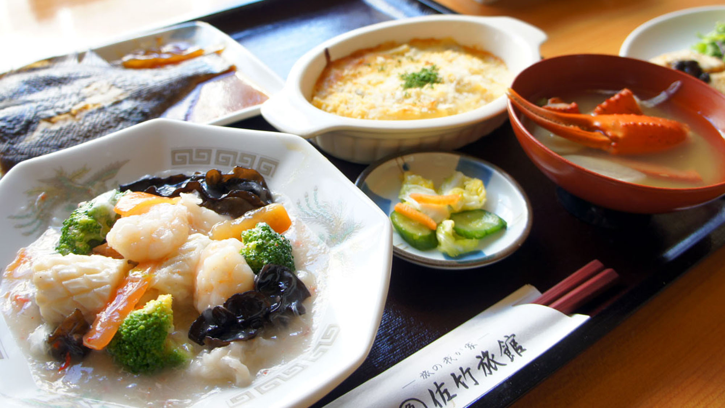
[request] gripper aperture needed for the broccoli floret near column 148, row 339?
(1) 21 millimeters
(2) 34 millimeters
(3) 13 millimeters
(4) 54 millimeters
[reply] 2
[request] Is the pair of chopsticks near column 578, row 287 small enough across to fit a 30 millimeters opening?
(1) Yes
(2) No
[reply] 1
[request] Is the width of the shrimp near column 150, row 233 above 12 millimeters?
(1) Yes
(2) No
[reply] 1
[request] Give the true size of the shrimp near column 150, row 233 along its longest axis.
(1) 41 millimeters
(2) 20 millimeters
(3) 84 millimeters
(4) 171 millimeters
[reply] 1
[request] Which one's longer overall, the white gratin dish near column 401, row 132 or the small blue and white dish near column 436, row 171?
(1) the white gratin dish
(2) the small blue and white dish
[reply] 1
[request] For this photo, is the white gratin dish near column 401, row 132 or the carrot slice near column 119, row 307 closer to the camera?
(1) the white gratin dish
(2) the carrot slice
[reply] 2
